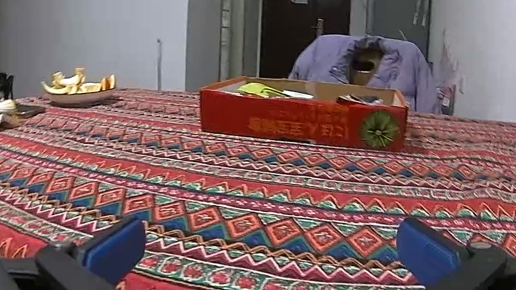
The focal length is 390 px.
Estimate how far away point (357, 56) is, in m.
1.524
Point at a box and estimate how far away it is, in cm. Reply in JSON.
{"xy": [310, 121], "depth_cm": 58.4}
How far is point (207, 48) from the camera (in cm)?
355.8
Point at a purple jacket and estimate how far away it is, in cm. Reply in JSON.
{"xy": [324, 62], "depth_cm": 154.3}
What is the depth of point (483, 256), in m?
0.080
